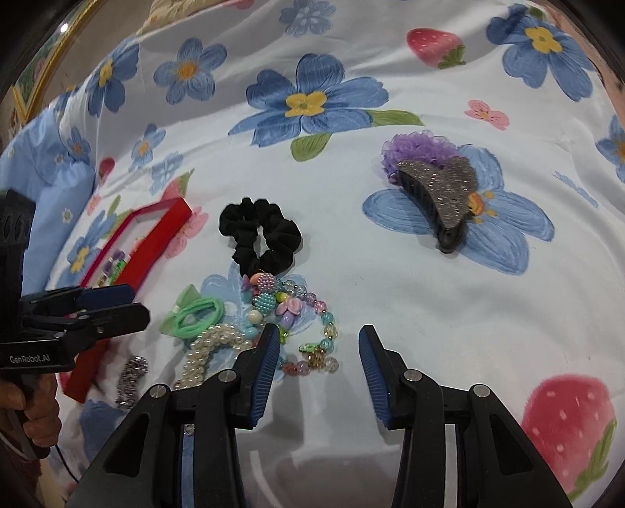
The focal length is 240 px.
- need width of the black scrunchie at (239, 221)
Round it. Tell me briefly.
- My estimate is 5 cm.
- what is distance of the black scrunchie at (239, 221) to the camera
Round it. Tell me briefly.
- 20 cm.
